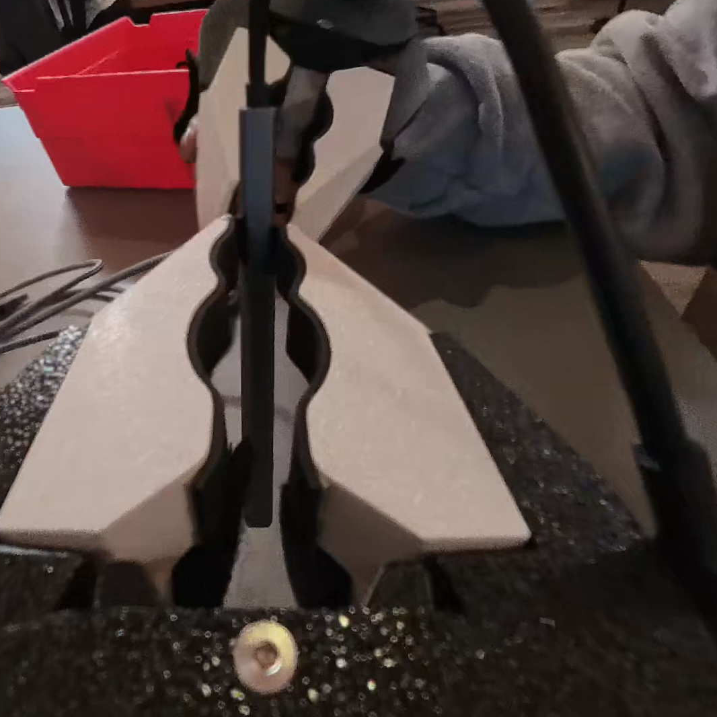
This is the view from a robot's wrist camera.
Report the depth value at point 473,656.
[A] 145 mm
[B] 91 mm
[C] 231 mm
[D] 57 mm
D
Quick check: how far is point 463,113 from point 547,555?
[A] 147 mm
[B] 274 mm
B
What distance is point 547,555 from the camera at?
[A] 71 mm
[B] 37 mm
A
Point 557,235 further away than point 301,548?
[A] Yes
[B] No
A
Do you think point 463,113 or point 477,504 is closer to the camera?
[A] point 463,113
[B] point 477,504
B
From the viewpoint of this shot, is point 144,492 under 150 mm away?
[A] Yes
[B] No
A
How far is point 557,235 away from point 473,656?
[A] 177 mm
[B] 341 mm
B
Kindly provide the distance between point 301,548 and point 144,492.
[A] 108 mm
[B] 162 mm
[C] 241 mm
B
